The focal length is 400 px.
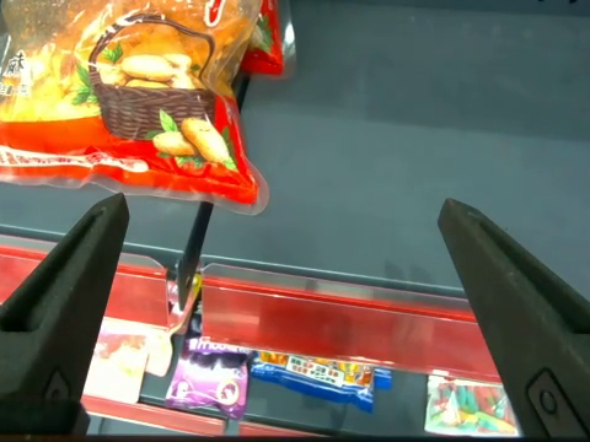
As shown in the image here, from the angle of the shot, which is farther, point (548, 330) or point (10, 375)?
point (548, 330)

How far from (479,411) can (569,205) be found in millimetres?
395

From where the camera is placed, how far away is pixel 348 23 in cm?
35.1

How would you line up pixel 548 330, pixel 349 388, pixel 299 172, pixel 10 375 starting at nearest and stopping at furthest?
1. pixel 10 375
2. pixel 548 330
3. pixel 299 172
4. pixel 349 388

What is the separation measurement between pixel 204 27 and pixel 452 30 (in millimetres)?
241

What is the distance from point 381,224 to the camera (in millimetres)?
222

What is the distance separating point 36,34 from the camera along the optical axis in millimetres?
201

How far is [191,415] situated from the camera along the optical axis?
0.542 m

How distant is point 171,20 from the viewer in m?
0.205

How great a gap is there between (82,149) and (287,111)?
0.429ft

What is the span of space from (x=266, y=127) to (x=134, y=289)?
0.427 ft

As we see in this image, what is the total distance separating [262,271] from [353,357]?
0.069m

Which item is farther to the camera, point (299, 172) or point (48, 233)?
point (299, 172)

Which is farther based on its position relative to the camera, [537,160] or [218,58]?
[537,160]

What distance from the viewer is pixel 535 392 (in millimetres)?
89

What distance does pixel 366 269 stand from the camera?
0.667 ft

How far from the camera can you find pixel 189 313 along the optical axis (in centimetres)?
21.8

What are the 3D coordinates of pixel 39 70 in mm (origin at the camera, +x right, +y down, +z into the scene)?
(-135, -80, 201)

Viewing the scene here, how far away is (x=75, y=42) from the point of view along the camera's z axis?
0.644 feet

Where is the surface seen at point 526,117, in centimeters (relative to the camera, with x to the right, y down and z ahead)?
(15.7, -7.1, 29.0)

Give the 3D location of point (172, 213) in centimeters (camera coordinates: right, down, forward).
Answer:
(-6.6, -0.4, 21.1)

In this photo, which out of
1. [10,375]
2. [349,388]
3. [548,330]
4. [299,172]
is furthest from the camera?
[349,388]

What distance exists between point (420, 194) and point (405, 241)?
0.036m
